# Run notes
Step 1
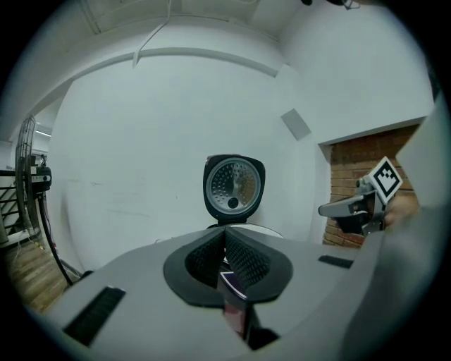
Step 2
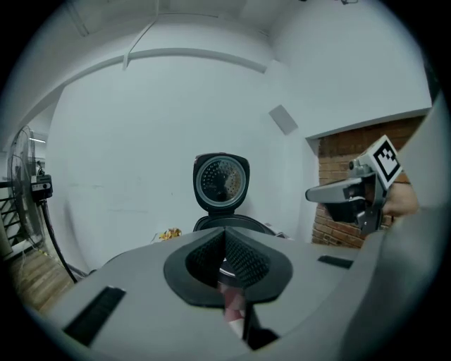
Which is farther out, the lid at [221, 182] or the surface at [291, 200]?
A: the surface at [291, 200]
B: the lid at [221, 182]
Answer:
A
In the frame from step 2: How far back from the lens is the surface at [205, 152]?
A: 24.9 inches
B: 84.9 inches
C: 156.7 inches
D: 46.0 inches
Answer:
A
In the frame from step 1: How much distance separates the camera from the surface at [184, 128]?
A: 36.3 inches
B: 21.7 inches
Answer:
B
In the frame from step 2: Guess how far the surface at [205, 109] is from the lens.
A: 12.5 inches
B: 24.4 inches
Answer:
B
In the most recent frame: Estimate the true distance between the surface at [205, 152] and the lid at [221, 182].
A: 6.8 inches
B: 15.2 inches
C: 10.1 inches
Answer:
C
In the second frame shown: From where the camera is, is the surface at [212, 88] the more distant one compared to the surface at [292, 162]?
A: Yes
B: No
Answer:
B
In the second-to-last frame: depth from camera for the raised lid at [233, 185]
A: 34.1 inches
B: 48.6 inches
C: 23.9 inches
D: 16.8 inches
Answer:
D
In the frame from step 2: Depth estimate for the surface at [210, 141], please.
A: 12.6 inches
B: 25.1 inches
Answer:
B
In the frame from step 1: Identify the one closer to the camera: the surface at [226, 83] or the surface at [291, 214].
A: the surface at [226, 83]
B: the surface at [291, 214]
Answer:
A
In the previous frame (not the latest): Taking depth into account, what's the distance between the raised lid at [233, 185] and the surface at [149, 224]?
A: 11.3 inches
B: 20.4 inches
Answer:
B
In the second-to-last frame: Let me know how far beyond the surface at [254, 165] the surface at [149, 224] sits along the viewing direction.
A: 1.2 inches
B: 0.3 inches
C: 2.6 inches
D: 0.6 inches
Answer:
C
